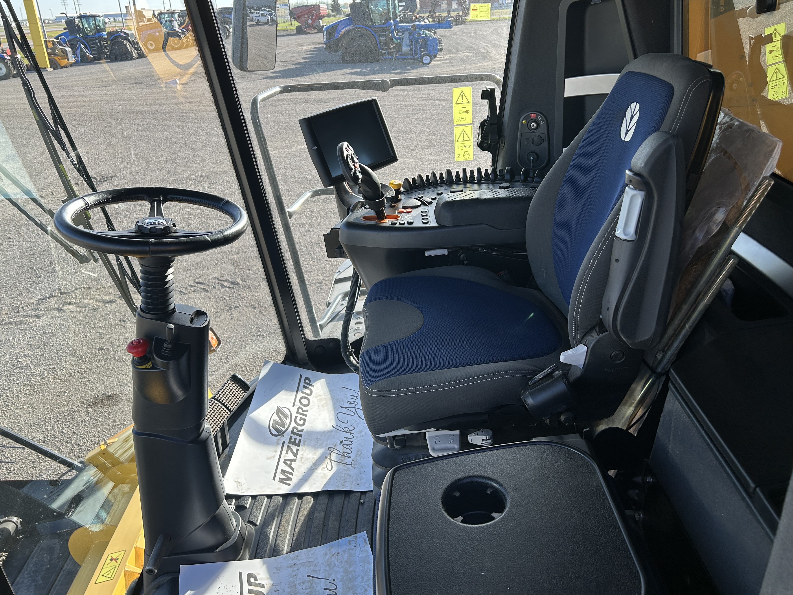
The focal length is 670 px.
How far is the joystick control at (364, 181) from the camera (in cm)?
177.0
